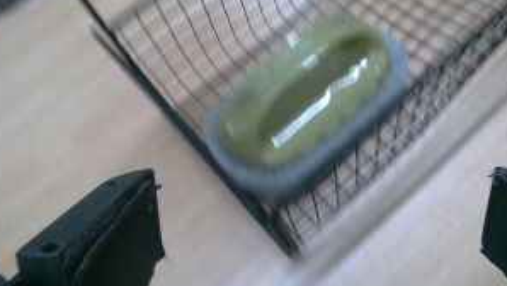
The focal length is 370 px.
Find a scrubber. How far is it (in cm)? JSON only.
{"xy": [317, 97], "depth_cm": 20.7}
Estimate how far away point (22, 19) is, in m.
0.350
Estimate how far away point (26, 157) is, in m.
0.276
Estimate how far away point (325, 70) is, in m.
0.206
